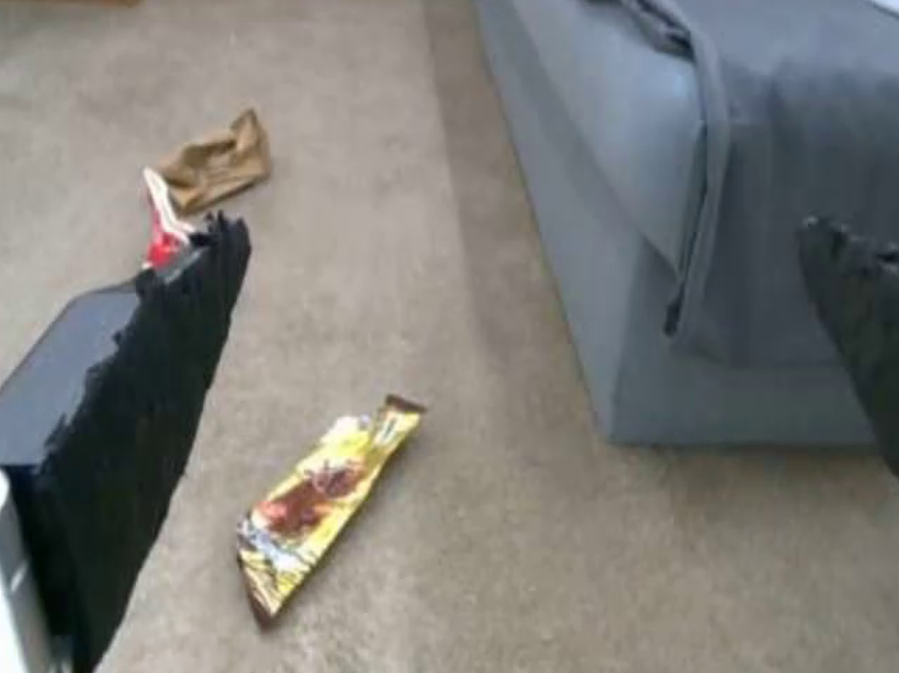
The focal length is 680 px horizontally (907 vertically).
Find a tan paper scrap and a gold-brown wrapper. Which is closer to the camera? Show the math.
Tan paper scrap: pixel (213, 165), depth: about 95.5 cm
Gold-brown wrapper: pixel (321, 501), depth: about 58.8 cm
Comparison: 58.8 < 95.5
Closer to the camera: gold-brown wrapper
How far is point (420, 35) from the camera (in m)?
1.60
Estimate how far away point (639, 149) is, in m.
0.56
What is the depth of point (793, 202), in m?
0.51
